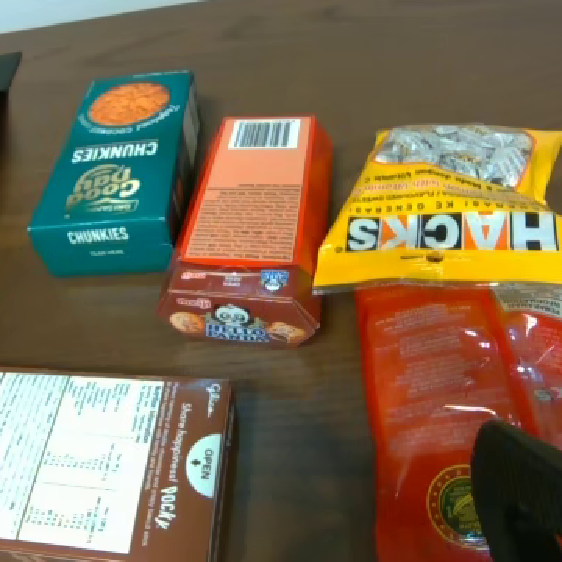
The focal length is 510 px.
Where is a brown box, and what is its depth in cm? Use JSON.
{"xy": [238, 291], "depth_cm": 23.4}
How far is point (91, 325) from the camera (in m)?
0.282
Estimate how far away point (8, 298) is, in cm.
30.3
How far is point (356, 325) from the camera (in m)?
0.258
